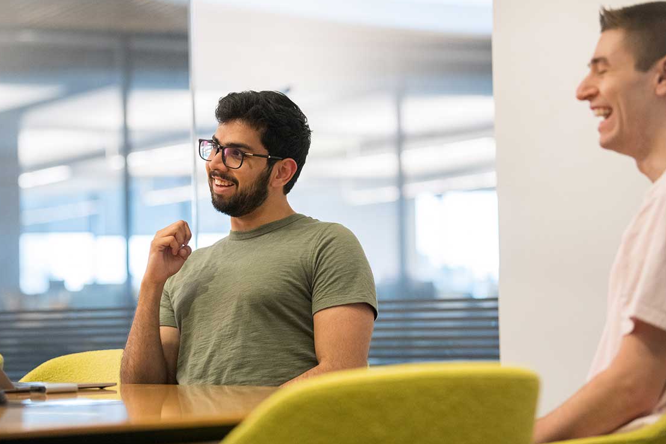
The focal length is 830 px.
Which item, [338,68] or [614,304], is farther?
[338,68]

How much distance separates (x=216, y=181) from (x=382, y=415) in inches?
63.2

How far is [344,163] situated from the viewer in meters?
5.96

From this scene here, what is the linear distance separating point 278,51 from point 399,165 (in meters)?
1.20

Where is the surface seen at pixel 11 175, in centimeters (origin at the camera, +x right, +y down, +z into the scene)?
(-228, -33, 590)

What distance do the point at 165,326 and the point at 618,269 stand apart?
4.44 feet

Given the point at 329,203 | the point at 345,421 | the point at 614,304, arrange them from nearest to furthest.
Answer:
1. the point at 345,421
2. the point at 614,304
3. the point at 329,203

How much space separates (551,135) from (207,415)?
220cm

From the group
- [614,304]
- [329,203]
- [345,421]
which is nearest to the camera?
[345,421]

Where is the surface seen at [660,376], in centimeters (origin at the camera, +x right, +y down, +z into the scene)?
(67, 31, 170)

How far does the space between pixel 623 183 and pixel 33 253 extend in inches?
172

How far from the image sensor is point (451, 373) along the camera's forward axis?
1.06m

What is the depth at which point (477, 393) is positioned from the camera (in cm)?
108

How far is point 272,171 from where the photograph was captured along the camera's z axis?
259 centimetres

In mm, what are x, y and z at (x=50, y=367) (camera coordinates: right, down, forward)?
(-943, 485, 2781)

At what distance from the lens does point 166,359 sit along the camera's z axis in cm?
255

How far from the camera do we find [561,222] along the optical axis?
3.17 metres

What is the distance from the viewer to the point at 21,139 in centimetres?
596

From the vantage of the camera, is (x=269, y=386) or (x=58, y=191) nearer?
(x=269, y=386)

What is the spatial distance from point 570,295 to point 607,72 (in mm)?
931

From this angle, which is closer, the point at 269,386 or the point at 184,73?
the point at 269,386

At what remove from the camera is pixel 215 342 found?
2370 millimetres

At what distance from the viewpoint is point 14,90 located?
595 cm
